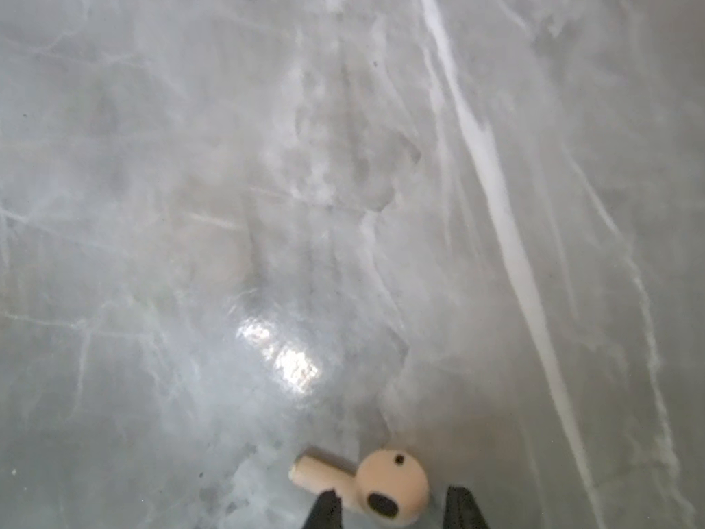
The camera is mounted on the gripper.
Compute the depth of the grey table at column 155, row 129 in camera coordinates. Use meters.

I'd estimate 0.121 meters.

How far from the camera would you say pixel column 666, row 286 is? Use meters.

0.087 meters or so.

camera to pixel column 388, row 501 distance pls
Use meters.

About 0.101 meters.

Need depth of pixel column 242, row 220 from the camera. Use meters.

Somewhere near 0.115 meters.

